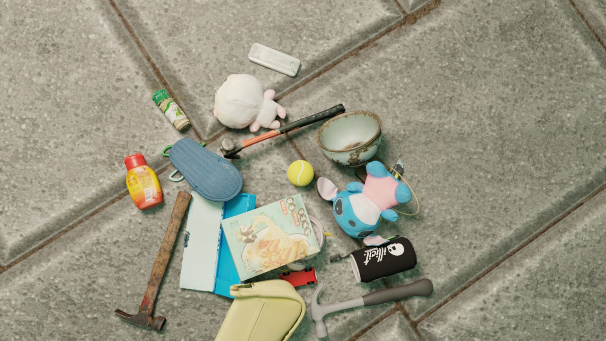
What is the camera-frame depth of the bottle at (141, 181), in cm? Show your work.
Edges: (131, 155), (152, 206)
Actual size parallel to the image plane ~ 13.6 cm
Size in the image = sqrt((152 - 131)**2 + (206 - 155)**2) = 55 px
Focal length ~ 430 px
Depth = focal length * actual size / size in the image = 430 * 13.6 / 55 = 106.3 cm
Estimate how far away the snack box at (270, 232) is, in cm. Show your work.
Edges: (230, 251), (312, 222)
Actual size parallel to the image plane ~ 20.0 cm
Size in the image = sqrt((312 - 230)**2 + (251 - 222)**2) = 87 px
Depth = focal length * actual size / size in the image = 430 * 20.0 / 87 = 98.9 cm
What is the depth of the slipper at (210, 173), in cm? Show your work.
Edges: (172, 146), (236, 194)
Actual size parallel to the image plane ~ 19.5 cm
Size in the image = sqrt((236 - 172)**2 + (194 - 146)**2) = 80 px
Depth = focal length * actual size / size in the image = 430 * 19.5 / 80 = 104.8 cm
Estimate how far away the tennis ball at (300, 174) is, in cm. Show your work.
Edges: (287, 173), (314, 173)
Actual size parallel to the image plane ~ 6.7 cm
Size in the image = 314 - 287 = 27 px
Depth = focal length * actual size / size in the image = 430 * 6.7 / 27 = 106.7 cm
